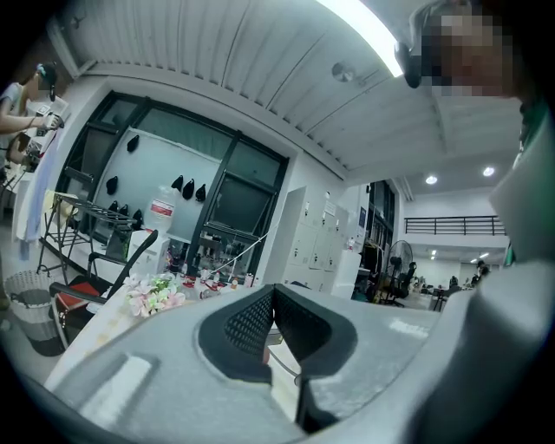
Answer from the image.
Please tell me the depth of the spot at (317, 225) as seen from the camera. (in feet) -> Roughly 5.0 feet.
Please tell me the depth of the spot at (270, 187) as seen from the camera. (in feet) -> Roughly 6.6 feet.
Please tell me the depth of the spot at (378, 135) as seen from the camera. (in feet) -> Roughly 4.6 feet.
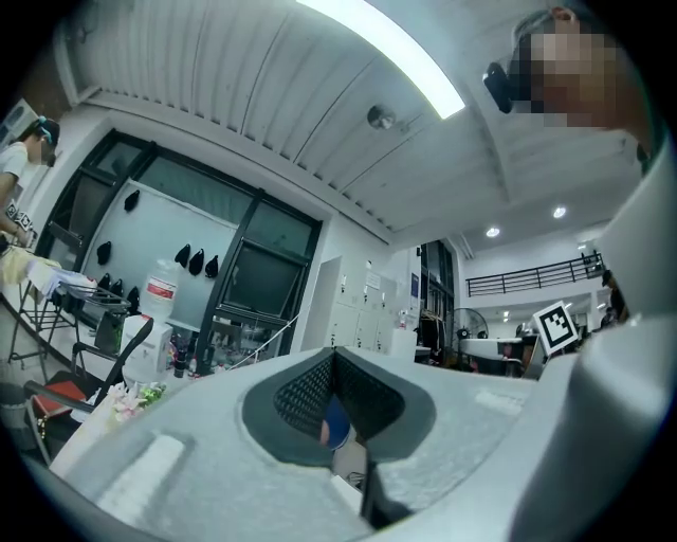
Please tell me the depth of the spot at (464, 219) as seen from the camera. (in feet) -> Roughly 5.8 feet.
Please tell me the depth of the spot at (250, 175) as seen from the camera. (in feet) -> Roughly 5.3 feet.
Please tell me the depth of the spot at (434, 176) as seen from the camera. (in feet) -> Roughly 5.0 feet.
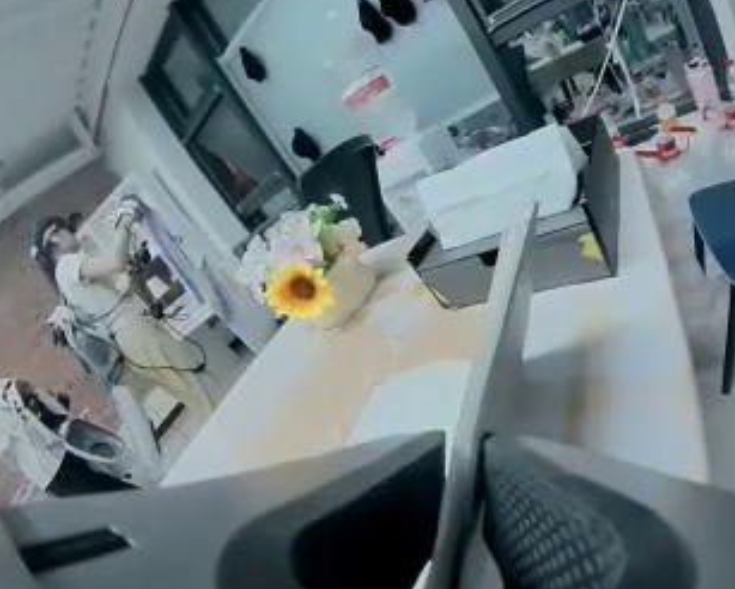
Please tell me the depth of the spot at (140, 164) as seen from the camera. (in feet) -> Roughly 10.6 feet.
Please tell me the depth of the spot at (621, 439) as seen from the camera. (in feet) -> Roughly 0.6 feet.
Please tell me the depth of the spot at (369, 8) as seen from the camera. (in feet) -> Roughly 5.1 feet.
